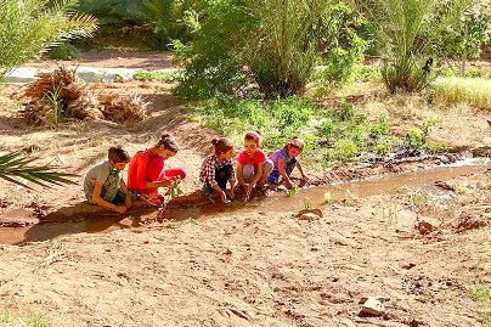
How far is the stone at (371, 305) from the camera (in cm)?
348.6
